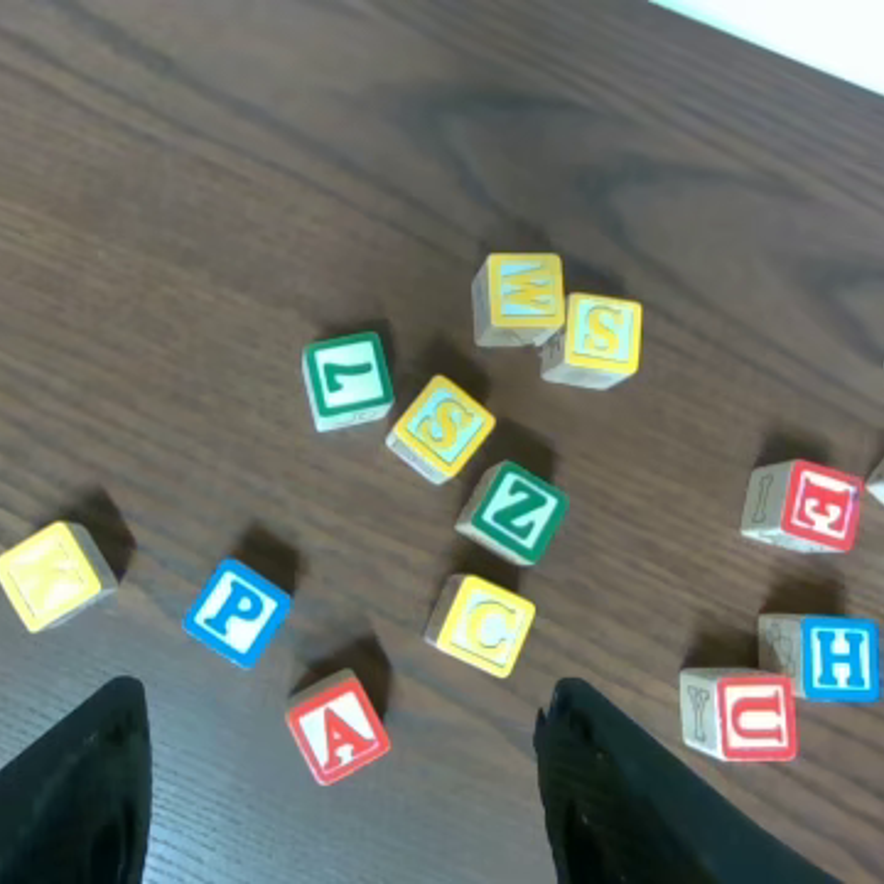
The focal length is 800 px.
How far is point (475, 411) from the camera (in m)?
0.310
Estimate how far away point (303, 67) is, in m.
0.363
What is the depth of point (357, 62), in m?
0.365
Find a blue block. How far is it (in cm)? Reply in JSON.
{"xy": [239, 612], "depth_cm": 29.3}
